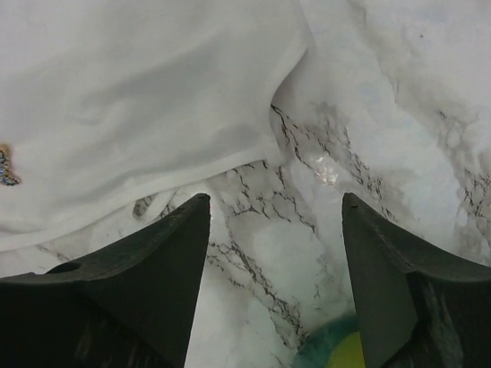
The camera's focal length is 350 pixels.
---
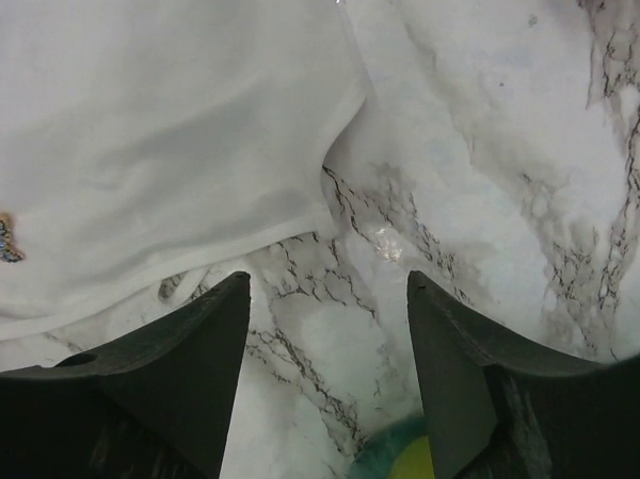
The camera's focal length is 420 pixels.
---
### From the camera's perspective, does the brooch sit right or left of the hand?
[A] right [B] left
[B]

